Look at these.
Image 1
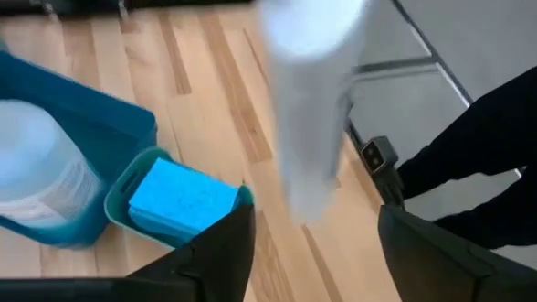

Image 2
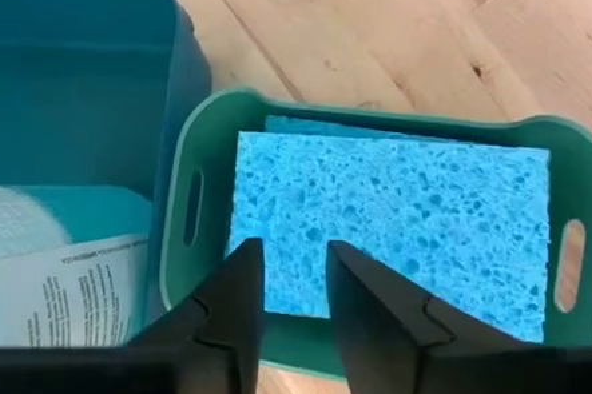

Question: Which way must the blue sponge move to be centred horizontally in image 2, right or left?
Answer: left

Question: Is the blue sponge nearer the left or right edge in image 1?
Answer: left

